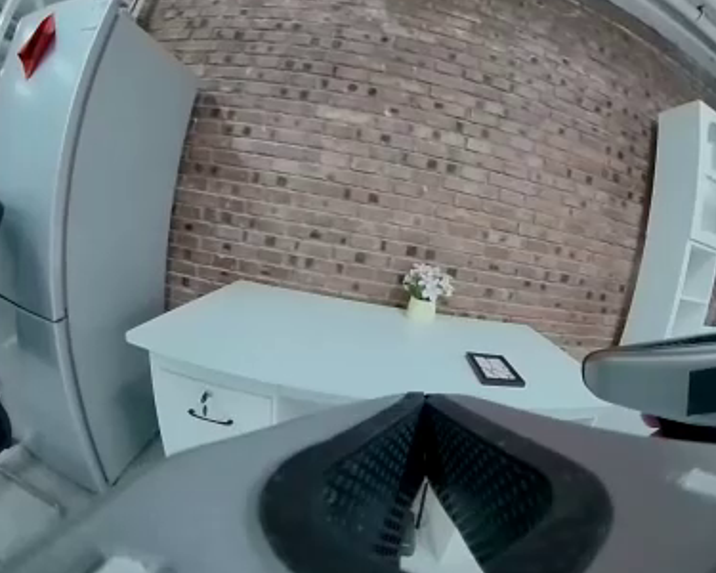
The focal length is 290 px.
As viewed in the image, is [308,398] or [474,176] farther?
[474,176]

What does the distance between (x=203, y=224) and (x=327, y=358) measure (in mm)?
834

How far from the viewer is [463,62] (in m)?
0.89

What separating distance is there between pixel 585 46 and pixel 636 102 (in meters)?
0.39

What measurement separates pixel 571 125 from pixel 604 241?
56.3cm

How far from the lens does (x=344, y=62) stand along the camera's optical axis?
936 mm

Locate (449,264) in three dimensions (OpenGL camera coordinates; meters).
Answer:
(0.358, 0.084, -1.086)

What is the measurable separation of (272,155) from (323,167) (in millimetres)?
210

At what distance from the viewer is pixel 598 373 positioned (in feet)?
0.35

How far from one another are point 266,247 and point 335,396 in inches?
29.68

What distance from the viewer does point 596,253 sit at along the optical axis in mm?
1023

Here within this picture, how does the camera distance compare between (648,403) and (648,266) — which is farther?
(648,266)

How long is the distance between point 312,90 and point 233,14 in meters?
0.55

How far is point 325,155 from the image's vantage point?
40.61 inches

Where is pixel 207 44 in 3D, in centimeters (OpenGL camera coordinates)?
(-70.0, 99.1, -95.6)

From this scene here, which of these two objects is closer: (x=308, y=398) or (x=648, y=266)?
(x=308, y=398)

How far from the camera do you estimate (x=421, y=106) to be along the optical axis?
3.126 ft

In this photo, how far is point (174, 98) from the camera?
0.85 meters

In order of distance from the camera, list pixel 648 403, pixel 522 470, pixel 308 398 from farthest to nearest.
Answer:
pixel 308 398 → pixel 648 403 → pixel 522 470

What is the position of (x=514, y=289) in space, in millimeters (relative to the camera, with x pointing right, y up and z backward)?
(650, -22, -1089)

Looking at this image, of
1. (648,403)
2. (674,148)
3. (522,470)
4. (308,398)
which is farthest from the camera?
(674,148)

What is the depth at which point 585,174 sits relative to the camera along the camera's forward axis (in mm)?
947

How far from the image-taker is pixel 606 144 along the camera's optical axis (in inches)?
35.36
